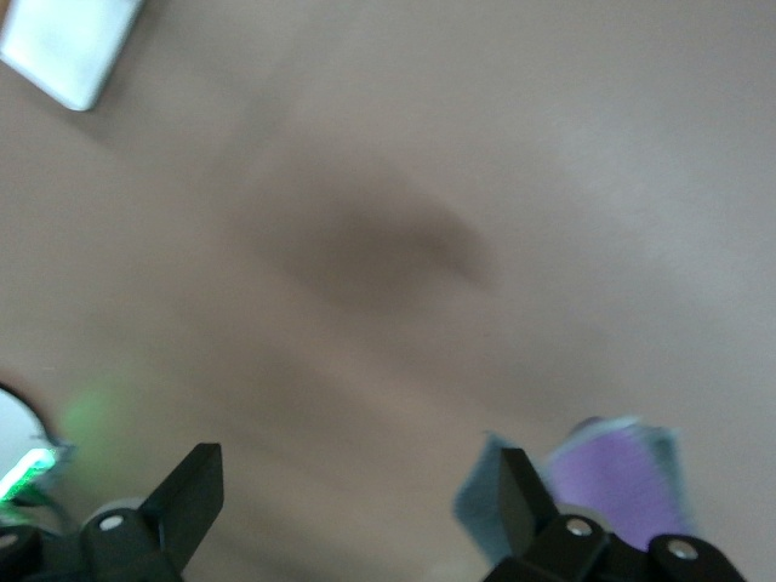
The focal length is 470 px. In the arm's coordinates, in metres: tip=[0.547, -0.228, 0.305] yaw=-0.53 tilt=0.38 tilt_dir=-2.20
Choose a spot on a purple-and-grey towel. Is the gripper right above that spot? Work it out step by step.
Purple-and-grey towel: at (605, 479)
Spot straight below the gripper: (391, 216)
Gap right in the image ~ 0.103 m
Gap up in the image ~ -0.037 m
Image right, in the arm's axes = (cos(yaw), sin(yaw)) = (cos(-0.53), sin(-0.53)) = (0.863, -0.506)
Image up, in the arm's axes = (-sin(yaw), cos(yaw)) = (0.506, 0.863)
Move = gap right * image right + gap up * image up = 0.103 * (0.863, -0.506) + (-0.037) * (0.506, 0.863) = (0.070, -0.084) m
Goal = tip + move = (0.547, -0.228) + (0.070, -0.084) = (0.617, -0.312) m
Distance to move = sqrt(0.070**2 + (-0.084)**2) = 0.109 m
Lined up (within 0.02 m)? 0.109 >= 0.02, so no
